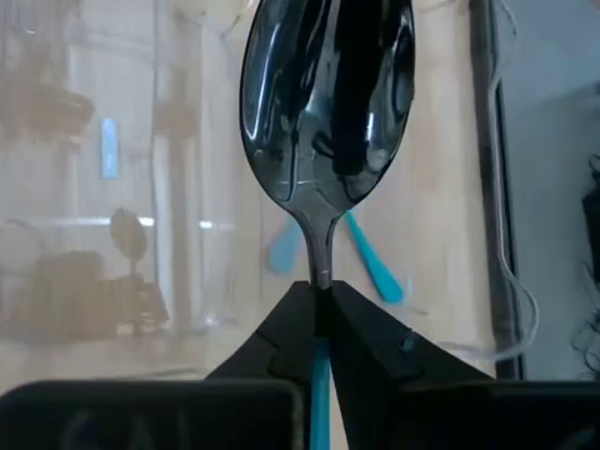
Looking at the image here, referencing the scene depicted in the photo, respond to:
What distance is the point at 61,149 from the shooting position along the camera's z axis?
23.7 cm

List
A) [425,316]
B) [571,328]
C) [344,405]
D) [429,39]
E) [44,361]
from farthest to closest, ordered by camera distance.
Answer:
[571,328]
[429,39]
[425,316]
[44,361]
[344,405]

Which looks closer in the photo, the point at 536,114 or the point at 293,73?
the point at 293,73

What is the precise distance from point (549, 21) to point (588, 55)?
37.1cm

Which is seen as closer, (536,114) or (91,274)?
(91,274)

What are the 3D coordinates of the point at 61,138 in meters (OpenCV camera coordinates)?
(-0.145, -0.053, 0.237)

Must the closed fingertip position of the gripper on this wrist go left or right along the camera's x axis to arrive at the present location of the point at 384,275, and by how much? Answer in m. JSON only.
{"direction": "right", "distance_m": 0.066}

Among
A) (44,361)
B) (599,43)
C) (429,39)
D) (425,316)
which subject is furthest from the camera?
(599,43)

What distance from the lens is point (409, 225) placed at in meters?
0.372

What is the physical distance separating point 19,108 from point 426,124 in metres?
0.335

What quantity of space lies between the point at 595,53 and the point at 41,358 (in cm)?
308.6

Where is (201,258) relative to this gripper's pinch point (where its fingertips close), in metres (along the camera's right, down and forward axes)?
(-0.072, 0.004, 0.163)

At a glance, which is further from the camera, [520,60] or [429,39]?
[520,60]

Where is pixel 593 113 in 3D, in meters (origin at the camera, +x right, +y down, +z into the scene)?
(1.664, -0.637, 2.366)

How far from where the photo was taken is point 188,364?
0.261m

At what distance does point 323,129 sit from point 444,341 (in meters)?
0.338

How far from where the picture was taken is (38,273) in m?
0.224

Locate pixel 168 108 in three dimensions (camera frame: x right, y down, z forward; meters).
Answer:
(-0.090, -0.080, 0.272)

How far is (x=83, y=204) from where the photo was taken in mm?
239

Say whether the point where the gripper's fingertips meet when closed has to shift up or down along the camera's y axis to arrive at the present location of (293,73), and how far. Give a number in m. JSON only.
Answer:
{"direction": "up", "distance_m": 0.053}

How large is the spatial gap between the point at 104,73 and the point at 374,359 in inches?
10.30

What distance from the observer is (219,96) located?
0.292 m

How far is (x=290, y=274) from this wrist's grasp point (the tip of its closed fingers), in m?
0.197

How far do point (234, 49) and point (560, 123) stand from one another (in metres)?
2.405

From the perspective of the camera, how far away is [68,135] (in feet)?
0.784

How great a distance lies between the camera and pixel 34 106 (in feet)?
0.759

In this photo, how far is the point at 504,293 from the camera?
16.51 inches
